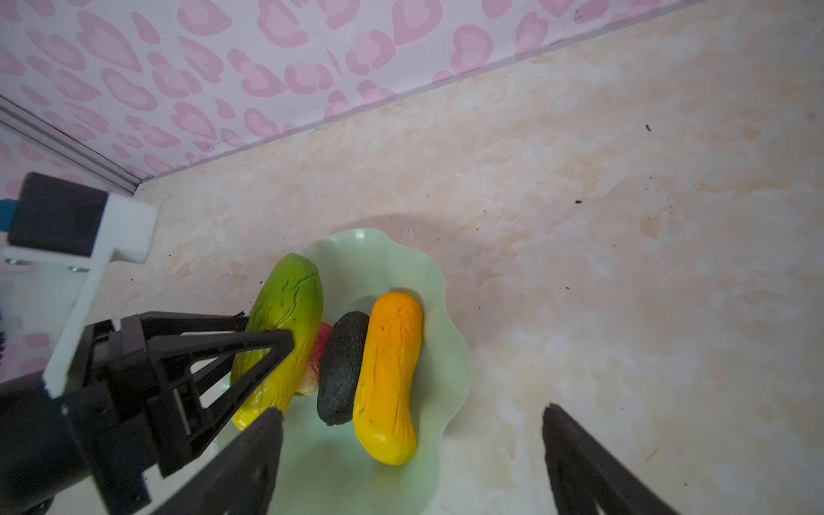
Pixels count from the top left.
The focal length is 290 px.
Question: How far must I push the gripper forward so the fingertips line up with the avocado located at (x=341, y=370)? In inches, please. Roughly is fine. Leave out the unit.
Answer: 4

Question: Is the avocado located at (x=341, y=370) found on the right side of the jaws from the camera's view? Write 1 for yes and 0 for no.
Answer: 0

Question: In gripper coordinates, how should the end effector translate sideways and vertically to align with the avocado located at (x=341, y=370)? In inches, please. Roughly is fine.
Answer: left by 2, then down by 4

